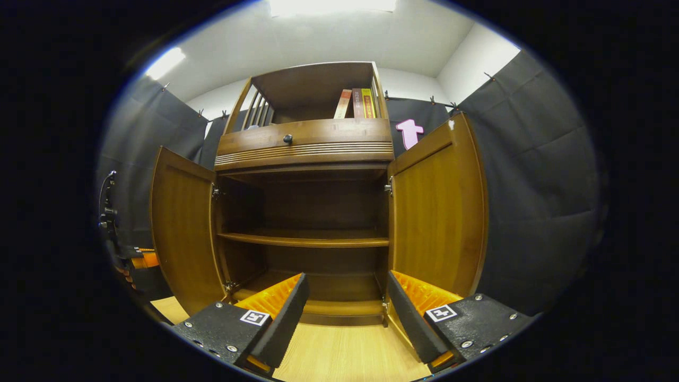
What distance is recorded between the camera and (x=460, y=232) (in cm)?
16.7

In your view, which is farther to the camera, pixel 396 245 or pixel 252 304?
pixel 396 245

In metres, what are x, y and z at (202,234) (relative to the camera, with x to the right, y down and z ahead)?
(-0.451, 0.145, 0.402)

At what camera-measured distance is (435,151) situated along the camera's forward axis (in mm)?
218

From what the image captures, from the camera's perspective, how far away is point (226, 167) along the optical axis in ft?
1.492

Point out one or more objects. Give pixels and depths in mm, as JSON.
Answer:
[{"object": "small dark knob", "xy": [287, 139], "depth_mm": 438}]

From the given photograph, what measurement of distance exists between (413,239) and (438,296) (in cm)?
23.4

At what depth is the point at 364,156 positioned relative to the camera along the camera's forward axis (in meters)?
0.434

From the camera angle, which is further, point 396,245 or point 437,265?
point 396,245

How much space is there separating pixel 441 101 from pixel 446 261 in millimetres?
1559

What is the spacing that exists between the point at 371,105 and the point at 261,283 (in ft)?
3.364

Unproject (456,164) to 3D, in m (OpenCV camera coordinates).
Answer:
(0.145, -0.044, 0.174)

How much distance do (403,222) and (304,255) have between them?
671mm

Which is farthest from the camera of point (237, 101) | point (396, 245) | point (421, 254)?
point (237, 101)

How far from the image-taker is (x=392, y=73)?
1.762m

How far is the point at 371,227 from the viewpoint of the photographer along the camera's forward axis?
798mm

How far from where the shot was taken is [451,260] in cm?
17.6

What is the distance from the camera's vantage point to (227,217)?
54.1 centimetres
